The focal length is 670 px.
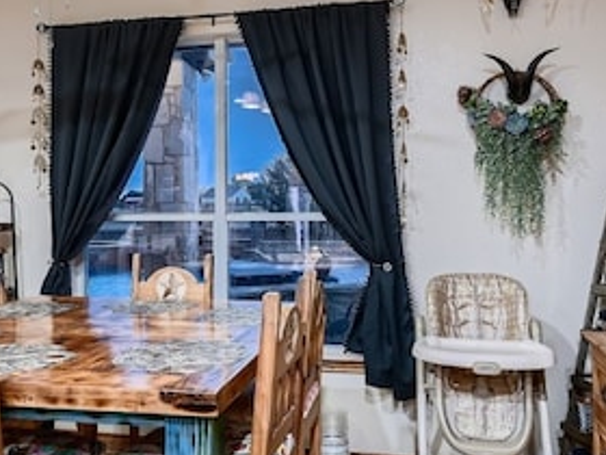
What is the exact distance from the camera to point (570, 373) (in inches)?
138

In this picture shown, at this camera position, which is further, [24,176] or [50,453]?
[24,176]

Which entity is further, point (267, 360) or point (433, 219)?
point (433, 219)

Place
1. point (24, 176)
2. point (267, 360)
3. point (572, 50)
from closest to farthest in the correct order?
point (267, 360)
point (572, 50)
point (24, 176)

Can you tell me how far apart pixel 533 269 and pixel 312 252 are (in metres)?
1.19

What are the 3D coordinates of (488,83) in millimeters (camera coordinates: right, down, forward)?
(953, -749, 3506)

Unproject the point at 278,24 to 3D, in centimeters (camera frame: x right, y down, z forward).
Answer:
(-14, -111, 364)

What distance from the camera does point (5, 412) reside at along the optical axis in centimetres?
179

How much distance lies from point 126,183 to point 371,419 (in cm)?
197

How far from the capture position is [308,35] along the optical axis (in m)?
3.60

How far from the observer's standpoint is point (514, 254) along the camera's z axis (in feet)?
11.6

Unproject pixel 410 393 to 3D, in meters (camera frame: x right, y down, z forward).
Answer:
(0.55, 0.86, 3.53)

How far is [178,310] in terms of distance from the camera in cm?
285

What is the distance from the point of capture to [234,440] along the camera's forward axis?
6.94 ft

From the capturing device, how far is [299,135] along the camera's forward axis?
11.9ft

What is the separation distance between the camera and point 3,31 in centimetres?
408

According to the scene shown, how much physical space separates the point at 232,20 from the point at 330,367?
2.03 metres

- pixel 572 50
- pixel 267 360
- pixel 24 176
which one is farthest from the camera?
pixel 24 176

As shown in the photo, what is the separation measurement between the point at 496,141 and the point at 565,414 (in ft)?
4.68

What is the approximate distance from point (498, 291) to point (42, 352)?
7.13ft

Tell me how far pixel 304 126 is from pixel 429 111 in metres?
0.68

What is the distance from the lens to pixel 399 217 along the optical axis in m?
3.58

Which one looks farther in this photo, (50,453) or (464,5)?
(464,5)
